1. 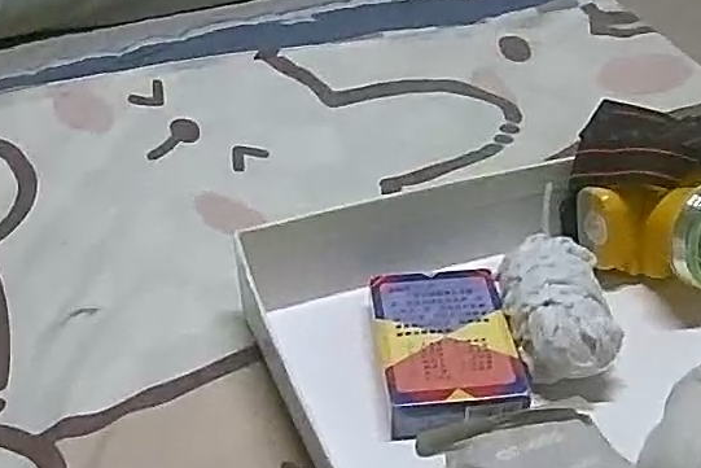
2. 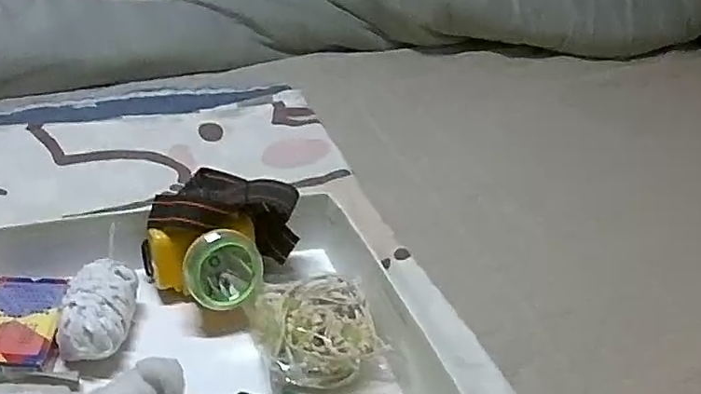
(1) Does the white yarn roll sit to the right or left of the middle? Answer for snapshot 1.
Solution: right
